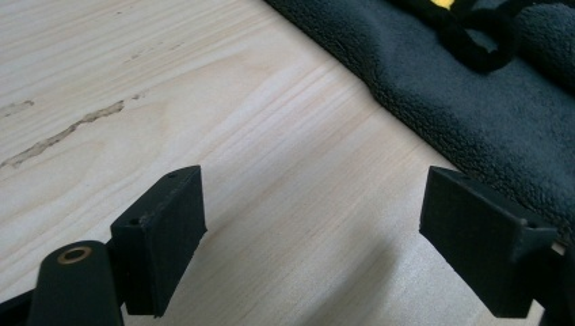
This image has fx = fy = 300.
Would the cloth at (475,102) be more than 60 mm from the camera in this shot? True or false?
True

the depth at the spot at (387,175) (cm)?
About 12.8 cm

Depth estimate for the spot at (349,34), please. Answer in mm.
About 149 mm

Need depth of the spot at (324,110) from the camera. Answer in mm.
About 140 mm

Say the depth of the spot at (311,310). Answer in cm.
About 10.2 cm

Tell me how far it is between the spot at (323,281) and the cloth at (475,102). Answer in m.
About 0.111 m

